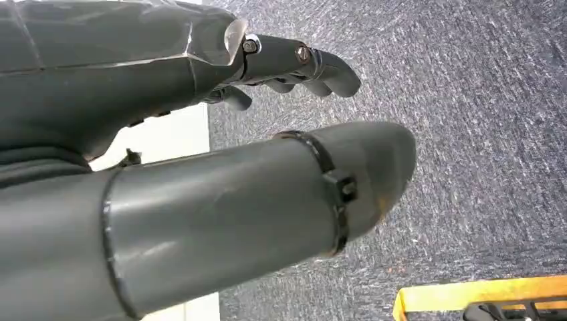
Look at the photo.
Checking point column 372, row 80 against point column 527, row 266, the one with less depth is point column 527, row 266.
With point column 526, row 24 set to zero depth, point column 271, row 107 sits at 48 cm.
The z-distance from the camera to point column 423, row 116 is 58 cm.
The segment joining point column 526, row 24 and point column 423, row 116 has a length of 21 cm.
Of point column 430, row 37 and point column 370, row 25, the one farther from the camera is point column 370, row 25.
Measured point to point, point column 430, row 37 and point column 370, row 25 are 17 cm apart.
